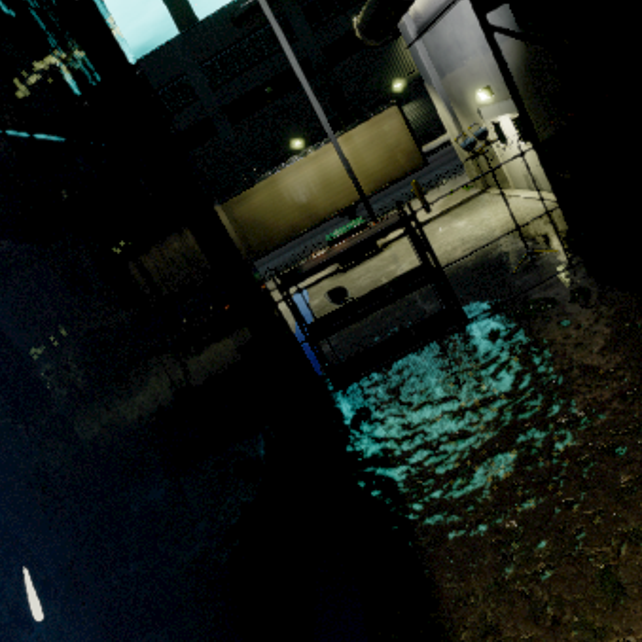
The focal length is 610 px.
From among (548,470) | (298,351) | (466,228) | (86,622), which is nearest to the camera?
(86,622)

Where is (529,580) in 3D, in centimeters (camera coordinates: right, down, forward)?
(167, 209, 497)

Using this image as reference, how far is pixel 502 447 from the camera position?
676 centimetres

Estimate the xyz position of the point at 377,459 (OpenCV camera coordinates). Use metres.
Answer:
(0.72, 1.78, 7.85)

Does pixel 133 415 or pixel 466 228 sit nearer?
pixel 133 415

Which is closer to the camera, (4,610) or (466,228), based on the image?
(4,610)

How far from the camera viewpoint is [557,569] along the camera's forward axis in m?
4.94

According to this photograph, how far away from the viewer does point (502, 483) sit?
20.4 ft

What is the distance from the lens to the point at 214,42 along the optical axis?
137ft

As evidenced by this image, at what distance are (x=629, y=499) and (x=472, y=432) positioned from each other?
224 cm

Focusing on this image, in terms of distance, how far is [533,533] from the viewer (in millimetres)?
5414

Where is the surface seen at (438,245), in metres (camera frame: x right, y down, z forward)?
(3.11, -2.02, 16.41)

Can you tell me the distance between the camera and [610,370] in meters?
7.11

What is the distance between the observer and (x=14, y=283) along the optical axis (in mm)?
3591

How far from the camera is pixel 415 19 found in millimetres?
17851

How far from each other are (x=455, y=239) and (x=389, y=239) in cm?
393

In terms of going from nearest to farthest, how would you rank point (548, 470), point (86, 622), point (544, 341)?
point (86, 622) < point (548, 470) < point (544, 341)

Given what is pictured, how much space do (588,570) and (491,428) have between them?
8.24 feet

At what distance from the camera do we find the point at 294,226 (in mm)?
24327

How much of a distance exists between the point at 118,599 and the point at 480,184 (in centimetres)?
1846

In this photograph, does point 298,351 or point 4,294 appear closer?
point 4,294

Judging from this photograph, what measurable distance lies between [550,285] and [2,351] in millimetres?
8956

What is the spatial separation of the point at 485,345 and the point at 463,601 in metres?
4.84
